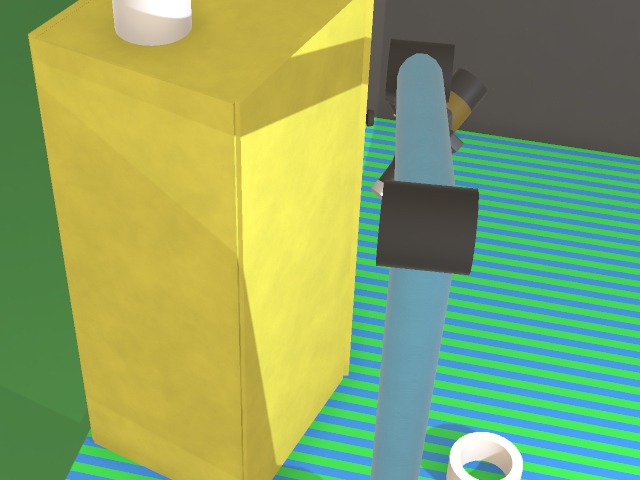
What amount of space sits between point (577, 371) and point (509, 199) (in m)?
0.458

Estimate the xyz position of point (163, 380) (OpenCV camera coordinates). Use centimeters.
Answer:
(-21.0, 18.9, 148.2)

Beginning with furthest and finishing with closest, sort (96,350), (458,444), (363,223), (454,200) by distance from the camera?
(363,223) > (458,444) > (96,350) > (454,200)

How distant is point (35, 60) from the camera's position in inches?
48.69

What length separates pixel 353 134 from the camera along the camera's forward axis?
4.781ft

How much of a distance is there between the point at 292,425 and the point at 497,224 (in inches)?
26.55

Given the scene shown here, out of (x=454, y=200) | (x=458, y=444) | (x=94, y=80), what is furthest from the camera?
(x=458, y=444)

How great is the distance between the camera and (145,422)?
1565 mm

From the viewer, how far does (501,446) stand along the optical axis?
1627mm

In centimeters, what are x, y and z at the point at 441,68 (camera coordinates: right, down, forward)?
(15.4, -21.7, 139.4)

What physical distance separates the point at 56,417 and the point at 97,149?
4.777 feet

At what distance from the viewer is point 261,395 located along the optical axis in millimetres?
1469

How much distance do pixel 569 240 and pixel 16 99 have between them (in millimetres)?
2167

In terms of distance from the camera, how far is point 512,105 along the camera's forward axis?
226.8 cm

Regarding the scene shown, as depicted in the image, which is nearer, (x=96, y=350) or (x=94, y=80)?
(x=94, y=80)

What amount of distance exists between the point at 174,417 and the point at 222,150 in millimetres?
494

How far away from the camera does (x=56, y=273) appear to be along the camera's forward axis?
9.730 ft

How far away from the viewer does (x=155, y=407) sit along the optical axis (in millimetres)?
1530

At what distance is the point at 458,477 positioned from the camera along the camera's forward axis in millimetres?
1581

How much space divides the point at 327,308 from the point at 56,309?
56.86 inches

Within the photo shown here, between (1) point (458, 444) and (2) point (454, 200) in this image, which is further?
(1) point (458, 444)

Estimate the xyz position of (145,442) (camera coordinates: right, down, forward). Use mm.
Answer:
(-253, 293, 1596)
